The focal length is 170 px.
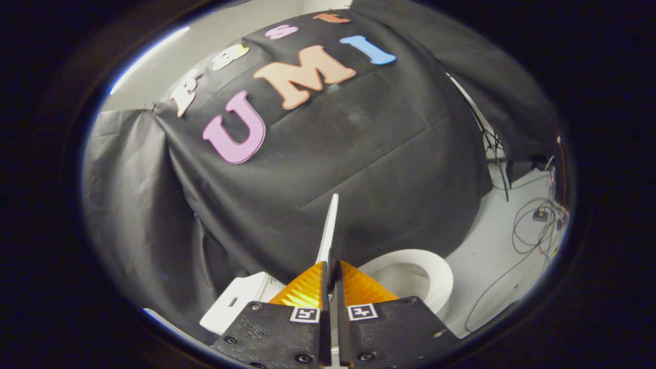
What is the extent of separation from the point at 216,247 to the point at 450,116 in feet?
3.926

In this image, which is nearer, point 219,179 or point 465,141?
point 465,141

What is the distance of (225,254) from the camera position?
55.5cm

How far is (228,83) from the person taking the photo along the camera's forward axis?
0.529 m

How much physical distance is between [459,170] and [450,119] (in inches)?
9.86

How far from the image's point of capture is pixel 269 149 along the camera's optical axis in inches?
22.85

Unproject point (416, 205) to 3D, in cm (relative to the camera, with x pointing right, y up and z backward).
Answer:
(32.2, -7.8, -57.2)

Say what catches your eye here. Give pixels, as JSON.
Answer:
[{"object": "seat ring", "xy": [441, 271]}, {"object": "toilet lid", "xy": [328, 228]}, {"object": "white tank", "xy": [238, 302]}]

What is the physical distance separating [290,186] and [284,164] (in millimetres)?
96

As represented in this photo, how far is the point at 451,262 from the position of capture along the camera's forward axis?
50.6 cm

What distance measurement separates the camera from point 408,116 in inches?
20.49

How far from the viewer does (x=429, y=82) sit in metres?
0.469

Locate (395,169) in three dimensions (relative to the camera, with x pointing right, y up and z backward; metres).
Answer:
(0.225, 0.076, -0.556)

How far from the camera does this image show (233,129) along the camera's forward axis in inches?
22.85

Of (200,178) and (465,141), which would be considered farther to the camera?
(200,178)

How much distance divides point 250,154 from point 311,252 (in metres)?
0.520

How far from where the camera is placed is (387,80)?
495 mm
